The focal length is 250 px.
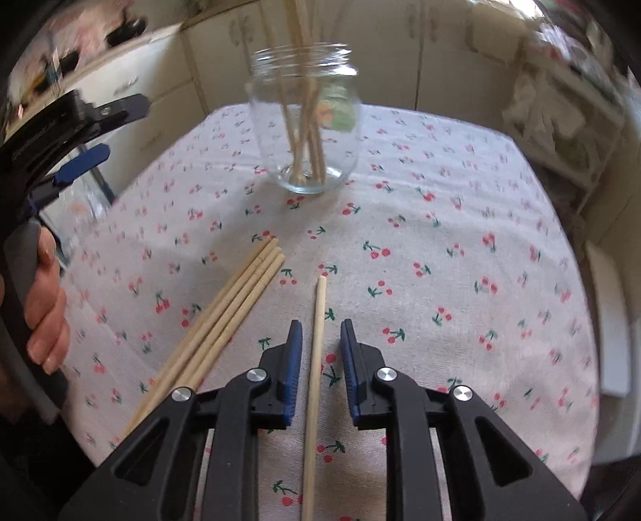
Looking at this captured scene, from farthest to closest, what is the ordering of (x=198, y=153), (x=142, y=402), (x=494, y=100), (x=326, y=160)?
(x=494, y=100) > (x=198, y=153) > (x=326, y=160) > (x=142, y=402)

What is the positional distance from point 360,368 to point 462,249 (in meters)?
0.12

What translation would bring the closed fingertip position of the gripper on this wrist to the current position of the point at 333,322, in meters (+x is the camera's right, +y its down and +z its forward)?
(0.005, -0.007, 0.006)

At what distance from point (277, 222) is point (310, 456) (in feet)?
0.51

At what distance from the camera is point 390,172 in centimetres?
21.0

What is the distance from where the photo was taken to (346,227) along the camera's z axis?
17.5cm

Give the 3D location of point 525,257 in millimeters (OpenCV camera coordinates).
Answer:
(160, -8, 146)

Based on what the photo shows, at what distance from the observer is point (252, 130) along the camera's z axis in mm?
286

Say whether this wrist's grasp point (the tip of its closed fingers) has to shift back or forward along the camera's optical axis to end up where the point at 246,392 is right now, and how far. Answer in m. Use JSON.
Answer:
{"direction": "back", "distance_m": 0.063}

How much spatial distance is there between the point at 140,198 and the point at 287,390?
11.01 inches

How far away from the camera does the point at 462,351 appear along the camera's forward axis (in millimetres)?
116

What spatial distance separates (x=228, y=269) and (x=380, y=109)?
0.31 meters

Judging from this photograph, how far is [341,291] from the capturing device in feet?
0.48

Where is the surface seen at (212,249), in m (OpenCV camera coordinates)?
(-0.082, -0.014, 0.171)

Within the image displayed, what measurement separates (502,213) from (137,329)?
309 mm

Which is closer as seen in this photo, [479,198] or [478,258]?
[478,258]

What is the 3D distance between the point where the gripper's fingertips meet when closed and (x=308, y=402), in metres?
0.04

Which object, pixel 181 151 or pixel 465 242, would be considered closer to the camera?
pixel 465 242

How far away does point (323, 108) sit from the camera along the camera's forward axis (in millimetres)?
138

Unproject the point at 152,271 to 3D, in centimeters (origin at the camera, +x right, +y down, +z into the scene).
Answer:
(-13.6, 0.3, 16.3)

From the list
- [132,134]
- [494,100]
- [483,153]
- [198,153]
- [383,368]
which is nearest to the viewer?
[383,368]

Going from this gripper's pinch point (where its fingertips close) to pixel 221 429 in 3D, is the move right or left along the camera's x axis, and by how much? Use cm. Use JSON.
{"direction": "left", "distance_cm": 2.7}

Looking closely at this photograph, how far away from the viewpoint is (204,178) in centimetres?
22.9

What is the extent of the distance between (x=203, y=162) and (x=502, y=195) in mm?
327

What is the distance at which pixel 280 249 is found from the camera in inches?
6.42

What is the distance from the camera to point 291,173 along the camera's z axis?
0.614 feet

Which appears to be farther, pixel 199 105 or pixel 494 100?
pixel 199 105
